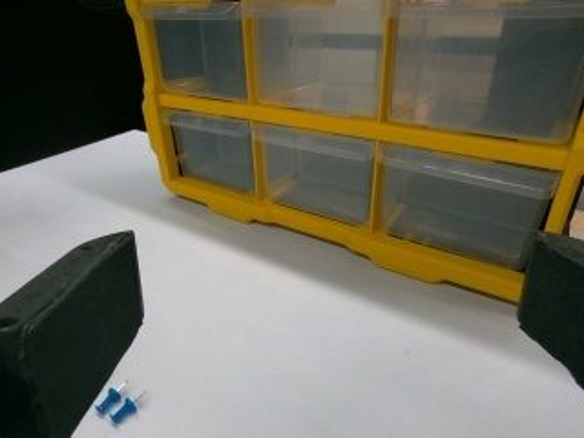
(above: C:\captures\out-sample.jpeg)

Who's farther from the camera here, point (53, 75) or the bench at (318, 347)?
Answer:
Point (53, 75)
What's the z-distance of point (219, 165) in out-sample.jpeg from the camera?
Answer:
Approx. 41.5 centimeters
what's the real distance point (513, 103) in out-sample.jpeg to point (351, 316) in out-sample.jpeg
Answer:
Approx. 17.4 centimeters
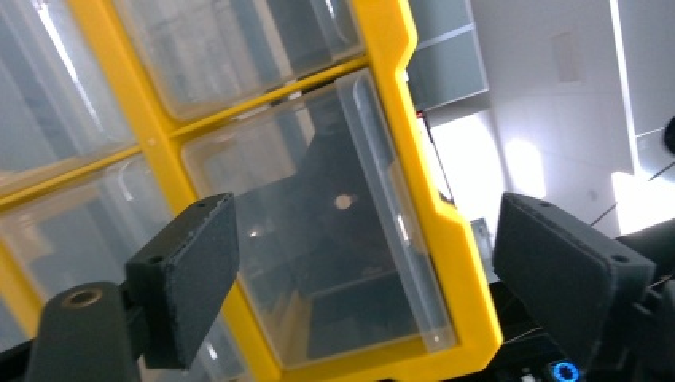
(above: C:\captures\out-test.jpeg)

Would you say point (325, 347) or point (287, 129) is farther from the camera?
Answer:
Point (325, 347)
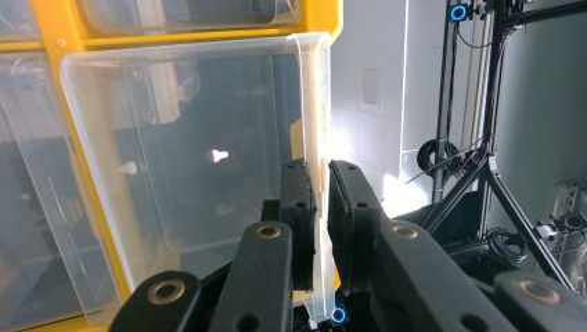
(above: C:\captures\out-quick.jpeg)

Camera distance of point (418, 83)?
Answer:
Approx. 180.5 centimeters
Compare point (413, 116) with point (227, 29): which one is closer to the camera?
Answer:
Point (227, 29)
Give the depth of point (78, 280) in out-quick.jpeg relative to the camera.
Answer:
Approx. 10.5 centimeters
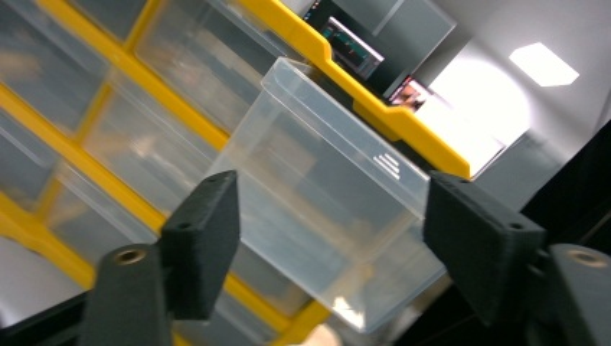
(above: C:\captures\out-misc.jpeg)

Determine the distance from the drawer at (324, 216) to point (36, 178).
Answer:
Approx. 29.0 centimeters
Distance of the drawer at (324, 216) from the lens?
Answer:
Approx. 14.6 centimeters
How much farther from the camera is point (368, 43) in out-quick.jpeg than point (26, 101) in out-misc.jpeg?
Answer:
179.6 centimeters
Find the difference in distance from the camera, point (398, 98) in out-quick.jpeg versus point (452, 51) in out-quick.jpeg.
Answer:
Approx. 55.0 centimeters
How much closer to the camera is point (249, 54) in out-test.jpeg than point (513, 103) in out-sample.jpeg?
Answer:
10.9 centimeters
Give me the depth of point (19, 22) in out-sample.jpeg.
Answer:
Approx. 113.9 centimeters
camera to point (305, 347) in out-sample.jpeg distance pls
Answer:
Approx. 26.3 centimeters
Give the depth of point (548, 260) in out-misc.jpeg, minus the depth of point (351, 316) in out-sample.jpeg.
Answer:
-22.1 centimeters
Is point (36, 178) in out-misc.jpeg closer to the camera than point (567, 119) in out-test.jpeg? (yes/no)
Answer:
Yes
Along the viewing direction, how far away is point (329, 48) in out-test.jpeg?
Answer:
Approx. 12.1 centimeters
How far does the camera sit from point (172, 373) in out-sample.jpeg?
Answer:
Approx. 24.8 centimeters
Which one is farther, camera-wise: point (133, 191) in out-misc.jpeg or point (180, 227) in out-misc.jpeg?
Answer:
Point (133, 191) in out-misc.jpeg
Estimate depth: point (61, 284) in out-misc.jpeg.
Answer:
Approx. 29.1 centimeters
